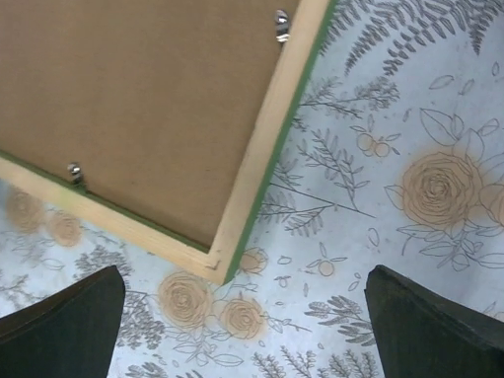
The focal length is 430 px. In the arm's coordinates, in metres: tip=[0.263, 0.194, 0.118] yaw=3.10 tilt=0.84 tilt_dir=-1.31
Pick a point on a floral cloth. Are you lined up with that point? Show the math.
Floral cloth: at (431, 183)
Going straight down, the gripper lands at: (306, 237)
Offset right in the picture ~ 0.070 m
Offset up in the picture ~ 0.033 m
Picture right, in the arm's axes = (cos(yaw), sin(yaw)) = (cos(3.10), sin(3.10)) = (-0.999, 0.042)
Picture up, in the arm's axes = (-sin(yaw), cos(yaw)) = (-0.042, -0.999)
Move = offset right * picture right + offset up * picture up = 0.070 * (-0.999, 0.042) + 0.033 * (-0.042, -0.999) = (-0.071, -0.030) m
Goal = tip + move = (0.263, 0.194) + (-0.071, -0.030) = (0.192, 0.164) m
Length of the move = sqrt((-0.071)**2 + (-0.030)**2) = 0.077 m
Lined up (within 0.02 m)? 0.077 >= 0.02, so no
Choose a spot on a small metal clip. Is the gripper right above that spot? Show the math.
Small metal clip: at (283, 23)
Going straight down, the gripper lands at: (306, 237)
Offset right in the picture ~ -0.010 m
Offset up in the picture ~ 0.123 m
Picture right, in the arm's axes = (cos(yaw), sin(yaw)) = (cos(3.10), sin(3.10)) = (-0.999, 0.042)
Picture up, in the arm's axes = (-sin(yaw), cos(yaw)) = (-0.042, -0.999)
Move = offset right * picture right + offset up * picture up = -0.010 * (-0.999, 0.042) + 0.123 * (-0.042, -0.999) = (0.005, -0.123) m
Goal = tip + move = (0.263, 0.194) + (0.005, -0.123) = (0.268, 0.071) m
Length of the move = sqrt(0.005**2 + (-0.123)**2) = 0.123 m
Lined up (within 0.02 m)? 0.123 >= 0.02, so no
